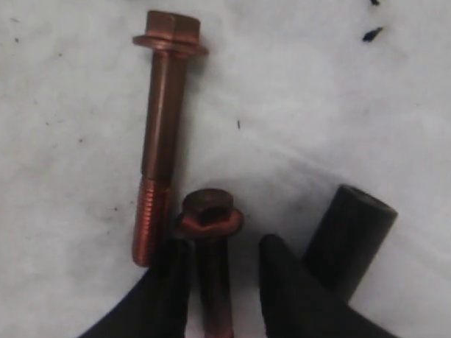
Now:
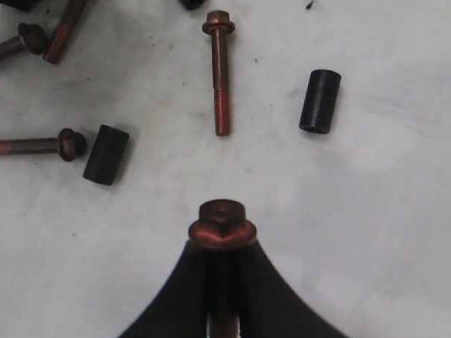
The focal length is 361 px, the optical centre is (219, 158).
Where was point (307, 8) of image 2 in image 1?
[365, 38]
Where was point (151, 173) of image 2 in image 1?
[0, 297]
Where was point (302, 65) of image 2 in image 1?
[323, 154]
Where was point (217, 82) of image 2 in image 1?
[150, 166]
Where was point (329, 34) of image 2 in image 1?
[393, 106]
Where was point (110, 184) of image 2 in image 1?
out of view
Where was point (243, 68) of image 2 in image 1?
[209, 135]
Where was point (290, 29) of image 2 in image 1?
[322, 76]
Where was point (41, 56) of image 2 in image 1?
out of view
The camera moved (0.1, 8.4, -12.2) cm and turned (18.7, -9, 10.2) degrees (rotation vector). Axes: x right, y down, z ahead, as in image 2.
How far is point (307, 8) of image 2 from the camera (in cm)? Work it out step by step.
Match in image 1: (365, 38)
Lens distortion: small
Without the rotation = (365, 38) rotated by (-18.7, 9, -10.2) degrees = (410, 127)
Shift in y = 127 - 8 = 119 px
Pixels from centre = 127 - 158 = -31 px
Depth = (focal length × move down - pixels from centre × move ahead) / shift = (361 × 8.4 - (-31) × (-12.2)) / 119 = (3032.4 - 378.2) / 119 = 2654.2 / 119 = 22.3 cm
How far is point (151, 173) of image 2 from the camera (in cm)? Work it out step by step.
Match in image 1: (0, 297)
Lens distortion: small
Without the rotation = (0, 297) rotated by (-18.7, 9, -10.2) degrees = (75, 478)
Shift in y = 478 - 173 = 305 px
Pixels from centre = 478 - 158 = 320 px
Depth = (focal length × move down - pixels from centre × move ahead) / shift = (361 × 8.4 - 320 × (-12.2)) / 305 = (3032.4 - (-3904)) / 305 = 6936.4 / 305 = 22.7 cm
